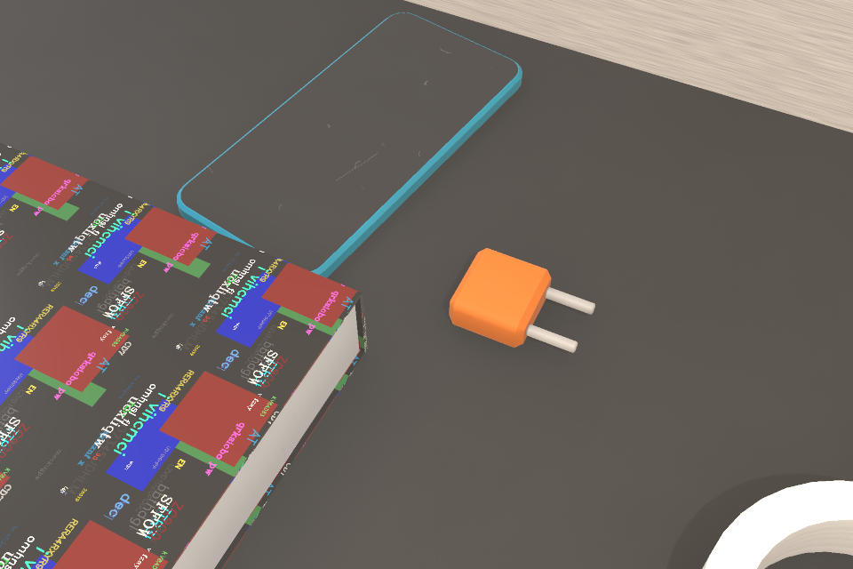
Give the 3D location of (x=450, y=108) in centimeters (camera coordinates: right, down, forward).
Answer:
(1.0, -7.7, 43.8)

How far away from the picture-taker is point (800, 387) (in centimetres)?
36.0

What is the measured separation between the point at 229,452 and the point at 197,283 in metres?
0.068

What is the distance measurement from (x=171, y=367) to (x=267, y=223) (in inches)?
3.61

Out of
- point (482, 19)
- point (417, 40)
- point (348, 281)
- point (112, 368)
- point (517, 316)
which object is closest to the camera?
point (112, 368)

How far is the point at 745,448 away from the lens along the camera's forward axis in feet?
1.130

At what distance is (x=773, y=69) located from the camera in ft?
2.202

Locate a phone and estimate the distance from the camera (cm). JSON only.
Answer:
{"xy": [351, 143], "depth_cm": 42.5}

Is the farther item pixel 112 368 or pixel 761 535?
pixel 112 368

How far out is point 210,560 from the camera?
0.312m

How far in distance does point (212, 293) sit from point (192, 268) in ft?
0.045

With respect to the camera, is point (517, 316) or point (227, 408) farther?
point (517, 316)

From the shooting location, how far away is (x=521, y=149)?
434 mm

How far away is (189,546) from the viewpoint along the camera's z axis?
0.962ft

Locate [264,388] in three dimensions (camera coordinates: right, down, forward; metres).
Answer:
(-0.052, 0.033, 0.318)

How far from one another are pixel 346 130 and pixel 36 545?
21.5 centimetres

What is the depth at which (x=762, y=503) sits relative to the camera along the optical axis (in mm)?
306

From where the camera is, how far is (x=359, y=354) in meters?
0.367
